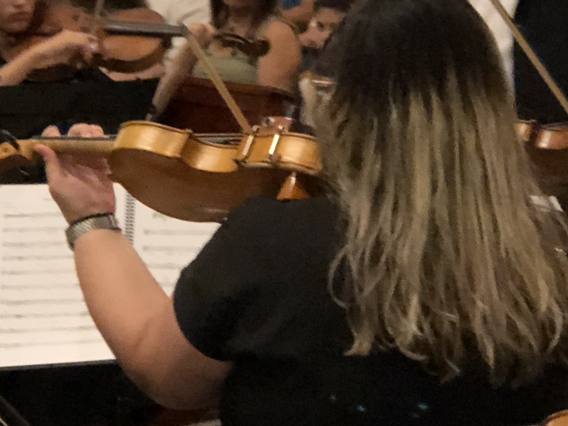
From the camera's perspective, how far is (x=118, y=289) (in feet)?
5.86

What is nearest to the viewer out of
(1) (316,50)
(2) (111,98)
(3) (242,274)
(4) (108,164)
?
(3) (242,274)

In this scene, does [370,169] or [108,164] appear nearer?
[370,169]

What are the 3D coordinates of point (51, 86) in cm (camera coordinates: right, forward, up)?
(-56, 342, 30)

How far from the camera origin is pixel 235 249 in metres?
1.61

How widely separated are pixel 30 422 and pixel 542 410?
6.35ft

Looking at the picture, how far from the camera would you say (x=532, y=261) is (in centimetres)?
166

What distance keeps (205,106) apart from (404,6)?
201cm

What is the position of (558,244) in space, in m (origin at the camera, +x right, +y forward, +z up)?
(0.33, 1.74, -0.04)

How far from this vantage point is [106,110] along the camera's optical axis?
3470mm

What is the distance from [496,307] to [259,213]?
0.28 m

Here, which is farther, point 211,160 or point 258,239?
point 211,160

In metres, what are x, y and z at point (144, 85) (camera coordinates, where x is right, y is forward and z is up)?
(-0.35, 3.55, 0.32)

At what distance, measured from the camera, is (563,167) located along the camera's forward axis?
2825 millimetres

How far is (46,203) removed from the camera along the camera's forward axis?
2475mm

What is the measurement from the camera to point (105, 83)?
11.6 ft

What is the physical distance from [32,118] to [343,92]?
6.01 feet

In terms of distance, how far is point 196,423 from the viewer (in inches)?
150

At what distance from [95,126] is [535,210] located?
0.85 m

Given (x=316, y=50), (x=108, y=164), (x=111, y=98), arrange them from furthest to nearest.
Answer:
(x=316, y=50) > (x=111, y=98) > (x=108, y=164)

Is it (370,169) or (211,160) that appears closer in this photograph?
(370,169)

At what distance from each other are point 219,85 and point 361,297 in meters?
1.43

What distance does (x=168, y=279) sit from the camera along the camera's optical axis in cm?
254
